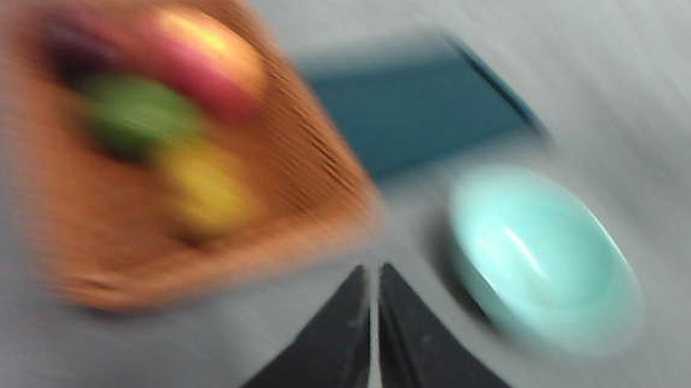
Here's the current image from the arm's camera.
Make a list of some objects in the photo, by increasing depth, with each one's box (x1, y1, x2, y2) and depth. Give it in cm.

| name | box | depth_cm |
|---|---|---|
| yellow fruit | [154, 141, 256, 239] | 35.9 |
| green vegetable | [81, 74, 202, 159] | 38.4 |
| mint green bowl | [450, 166, 641, 353] | 44.5 |
| dark green tray | [302, 35, 541, 181] | 54.8 |

